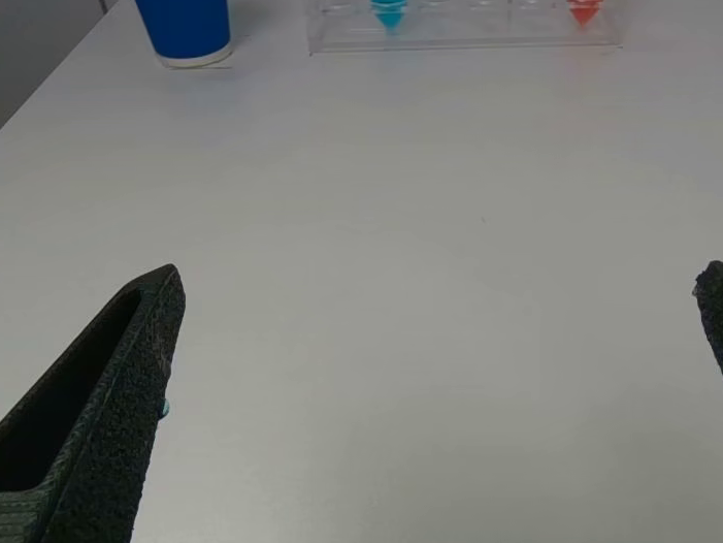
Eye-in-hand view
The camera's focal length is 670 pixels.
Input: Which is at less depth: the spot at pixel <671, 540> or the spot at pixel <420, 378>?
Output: spot at pixel <671, 540>
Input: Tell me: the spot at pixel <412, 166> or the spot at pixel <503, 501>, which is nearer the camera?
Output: spot at pixel <503, 501>
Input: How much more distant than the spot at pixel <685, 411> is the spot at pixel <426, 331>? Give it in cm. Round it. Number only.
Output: 4
